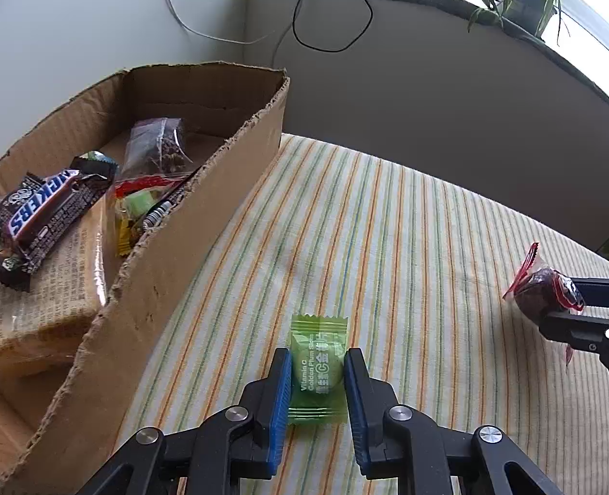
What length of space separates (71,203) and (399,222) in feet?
0.623

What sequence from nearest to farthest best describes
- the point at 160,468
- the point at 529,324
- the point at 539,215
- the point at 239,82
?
the point at 160,468, the point at 529,324, the point at 239,82, the point at 539,215

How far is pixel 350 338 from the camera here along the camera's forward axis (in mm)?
134

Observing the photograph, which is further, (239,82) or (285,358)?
(239,82)

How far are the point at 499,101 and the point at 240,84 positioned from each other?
532mm

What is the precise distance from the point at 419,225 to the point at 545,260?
129 millimetres

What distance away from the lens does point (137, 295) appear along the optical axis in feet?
0.276

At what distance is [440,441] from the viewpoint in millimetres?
57

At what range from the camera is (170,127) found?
173mm

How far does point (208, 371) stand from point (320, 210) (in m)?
0.116

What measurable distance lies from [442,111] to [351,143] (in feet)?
0.701

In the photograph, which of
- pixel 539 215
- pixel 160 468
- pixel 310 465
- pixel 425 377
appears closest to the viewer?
pixel 160 468

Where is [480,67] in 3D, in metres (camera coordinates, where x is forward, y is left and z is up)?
(0.416, -0.325, 0.356)

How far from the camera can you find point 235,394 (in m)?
0.111

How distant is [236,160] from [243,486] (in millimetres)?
140

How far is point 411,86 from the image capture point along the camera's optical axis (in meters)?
0.495

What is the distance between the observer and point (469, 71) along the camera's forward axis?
43.0 centimetres

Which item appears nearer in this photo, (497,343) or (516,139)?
(497,343)

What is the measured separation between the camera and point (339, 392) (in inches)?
4.23

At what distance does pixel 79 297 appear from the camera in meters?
0.091

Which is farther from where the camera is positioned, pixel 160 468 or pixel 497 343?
pixel 497 343

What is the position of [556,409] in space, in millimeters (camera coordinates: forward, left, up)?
(112, -156, -95)

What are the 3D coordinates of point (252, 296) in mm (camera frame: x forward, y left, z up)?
(143, 26, -24)
